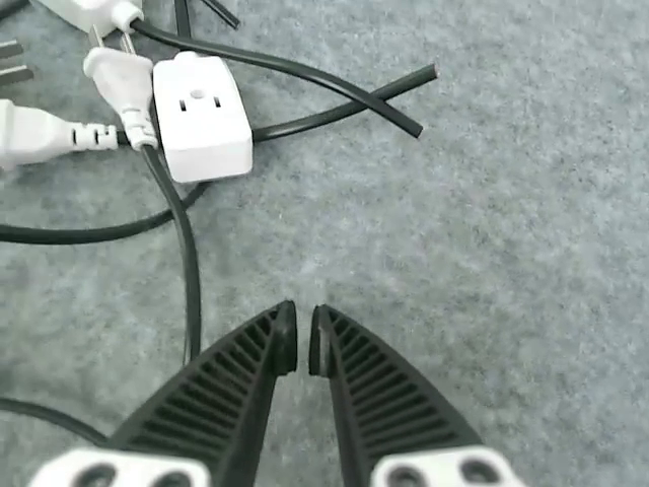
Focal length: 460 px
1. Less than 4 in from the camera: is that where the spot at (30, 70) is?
no
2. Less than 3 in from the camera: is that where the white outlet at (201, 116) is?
no
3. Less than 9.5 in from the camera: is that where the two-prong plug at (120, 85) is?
yes
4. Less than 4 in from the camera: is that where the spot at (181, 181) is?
no
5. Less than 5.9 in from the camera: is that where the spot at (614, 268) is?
no
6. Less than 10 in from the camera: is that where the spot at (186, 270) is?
yes
